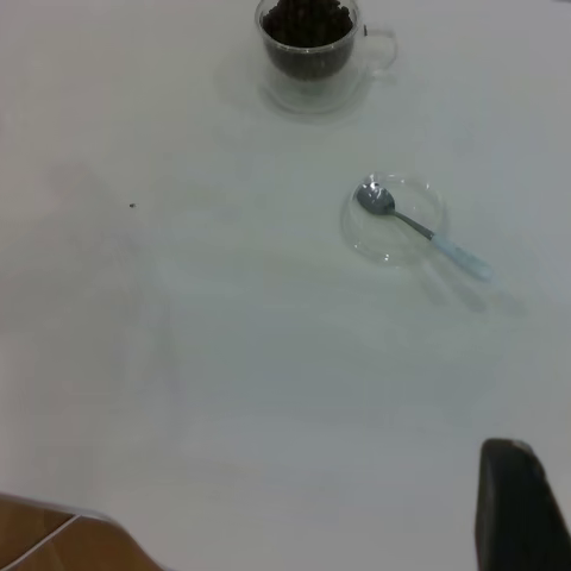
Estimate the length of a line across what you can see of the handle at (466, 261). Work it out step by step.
True span ≈ 5.6 cm
Endpoints: (431, 238), (492, 278)
Span in the image = √((492 − 431)² + (278 − 238)²) = 73 px
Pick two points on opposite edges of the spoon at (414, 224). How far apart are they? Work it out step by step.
True span ≈ 12.9 cm
Endpoints: (358, 187), (492, 276)
Span in the image = √((492 − 358)² + (276 − 187)²) = 161 px
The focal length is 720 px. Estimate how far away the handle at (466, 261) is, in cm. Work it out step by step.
Distance from the camera = focal length × true span ÷ span in the image = 720 × 5.6 ÷ 73 = 55.2 cm
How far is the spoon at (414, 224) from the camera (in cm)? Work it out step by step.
Distance from the camera = focal length × true span ÷ span in the image = 720 × 12.9 ÷ 161 = 57.7 cm
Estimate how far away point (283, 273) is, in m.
0.547
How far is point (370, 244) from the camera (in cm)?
56.1
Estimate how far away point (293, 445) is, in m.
0.478
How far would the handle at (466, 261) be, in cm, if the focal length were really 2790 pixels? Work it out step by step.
Distance from the camera = focal length × true span ÷ span in the image = 2790 × 5.6 ÷ 73 = 214.0 cm
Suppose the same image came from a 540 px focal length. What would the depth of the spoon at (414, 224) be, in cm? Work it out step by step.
Distance from the camera = focal length × true span ÷ span in the image = 540 × 12.9 ÷ 161 = 43.3 cm
